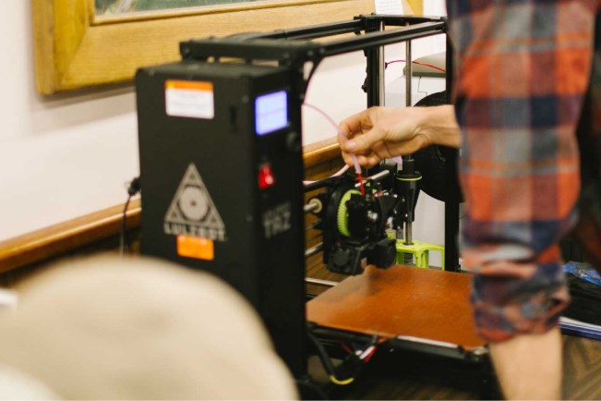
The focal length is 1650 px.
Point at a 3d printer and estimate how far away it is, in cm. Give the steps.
Pixel: (258, 168)
Edges: (246, 35), (299, 374)
Apparent span = sqrt((299 - 246)^2 + (374 - 35)^2) = 343 px
Actual span ≈ 49.0 cm
Depth = focal length * actual span / apparent span = 1650 * 49.0 / 343 = 235.7 cm
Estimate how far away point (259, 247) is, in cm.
234.7
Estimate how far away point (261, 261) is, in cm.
235.3
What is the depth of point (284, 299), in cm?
243.2
